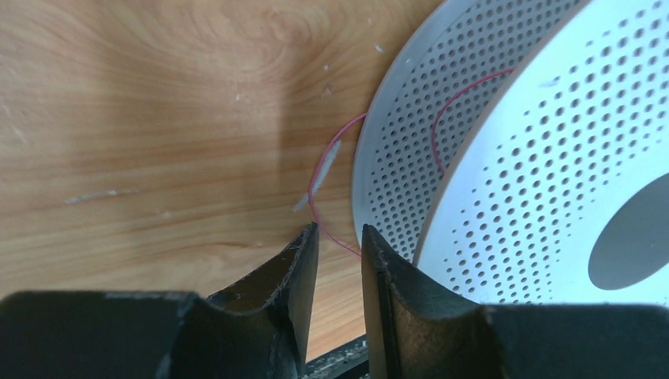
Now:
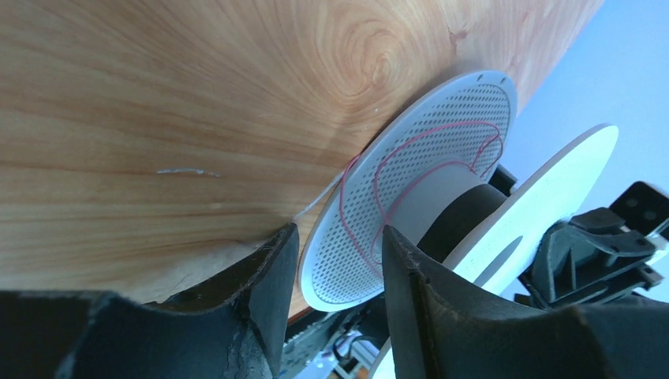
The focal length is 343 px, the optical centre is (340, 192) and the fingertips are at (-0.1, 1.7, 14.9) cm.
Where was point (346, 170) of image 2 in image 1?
[344, 140]
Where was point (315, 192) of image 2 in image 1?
[302, 177]
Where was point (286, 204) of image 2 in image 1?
[263, 198]
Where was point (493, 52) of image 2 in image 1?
out of view
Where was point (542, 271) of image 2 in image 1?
out of view
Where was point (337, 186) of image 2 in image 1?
[342, 160]
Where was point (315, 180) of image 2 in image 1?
[289, 165]
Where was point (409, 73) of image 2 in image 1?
[351, 8]
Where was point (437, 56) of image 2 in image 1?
out of view
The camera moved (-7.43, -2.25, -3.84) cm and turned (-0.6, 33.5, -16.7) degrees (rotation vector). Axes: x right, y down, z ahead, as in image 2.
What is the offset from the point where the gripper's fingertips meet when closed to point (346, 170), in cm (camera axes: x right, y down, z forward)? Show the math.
In image 1: (344, 140)
Lens distortion: small
With the camera's turn undone = (344, 140) rotated by (0.6, -33.5, 16.7) degrees = (142, 98)
Disparity in x = 142 - 346 = -204 px
Pixels from centre = 142 - 340 = -198 px
Depth = (focal length * move right - pixels from centre * move ahead) / disparity = (343 * (-7.43) - (-198) * (-3.84)) / (-204) = (-2548.49 - 760.32) / (-204) = -3308.81 / (-204) = 16.2 cm
Right of the camera = (x - centre x) * depth / focal length = (346 - 340) * 16.2 / 343 = 0.3 cm
Down from the camera = (y - centre y) * depth / focal length = (170 - 192) * 16.2 / 343 = -1.0 cm
From the fingertips = (right, down, depth) - fingertips = (0.3, -1.0, 16.2) - (-0.1, 1.7, 14.9) = (0.4, -2.7, 1.3) cm
Is that point where the fingertips would close? no
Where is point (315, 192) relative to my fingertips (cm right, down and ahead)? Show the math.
In image 1: (302, 177)
Lens distortion: small
With the camera's turn undone = (302, 177) rotated by (0.6, -33.5, 16.7) degrees = (67, 120)
Disparity in x = 67 - 315 = -248 px
Pixels from centre = 67 - 340 = -273 px
Depth = (focal length * move right - pixels from centre * move ahead) / disparity = (343 * (-7.43) - (-273) * (-3.84)) / (-248) = (-2548.49 - 1048.32) / (-248) = -3596.81 / (-248) = 14.5 cm
Right of the camera = (x - centre x) * depth / focal length = (315 - 340) * 14.5 / 343 = -1.1 cm
Down from the camera = (y - centre y) * depth / focal length = (192 - 192) * 14.5 / 343 = 0.0 cm
From the fingertips = (right, down, depth) - fingertips = (-1.1, 0.0, 14.5) - (-0.1, 1.7, 14.9) = (-1.0, -1.7, -0.4) cm
Is that point where the fingertips would close? maybe
